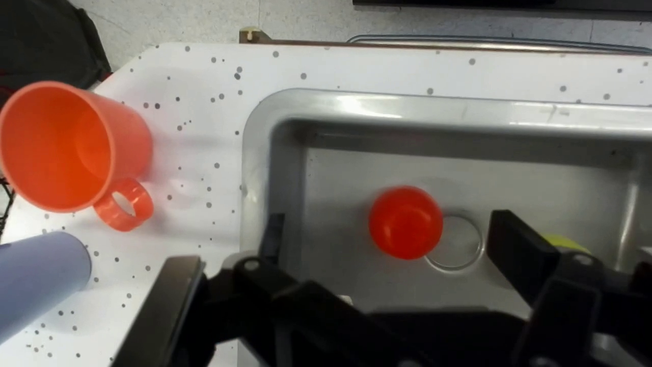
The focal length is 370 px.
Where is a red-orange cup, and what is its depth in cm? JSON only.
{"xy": [75, 138], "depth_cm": 20.4}
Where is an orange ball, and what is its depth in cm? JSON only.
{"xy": [406, 217], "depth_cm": 21.0}
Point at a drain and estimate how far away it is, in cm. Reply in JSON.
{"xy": [458, 250], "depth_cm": 24.3}
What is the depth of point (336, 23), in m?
0.724
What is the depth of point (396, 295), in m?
0.251
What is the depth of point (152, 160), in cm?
20.7
